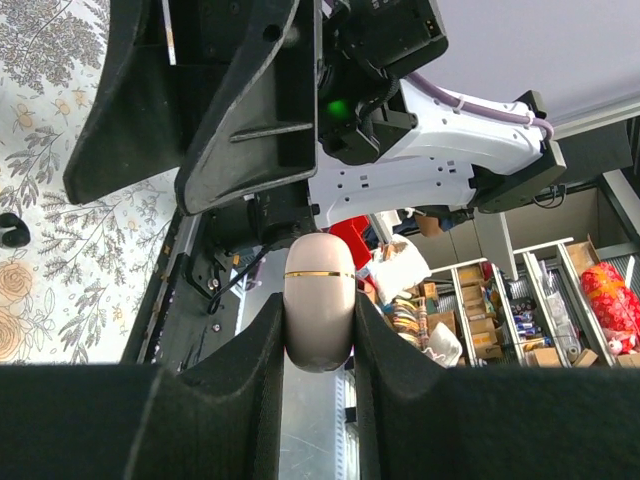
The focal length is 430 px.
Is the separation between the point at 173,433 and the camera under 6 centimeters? Yes.
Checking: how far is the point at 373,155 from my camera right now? 34.5 centimeters.
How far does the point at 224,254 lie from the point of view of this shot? 57.0 centimeters.
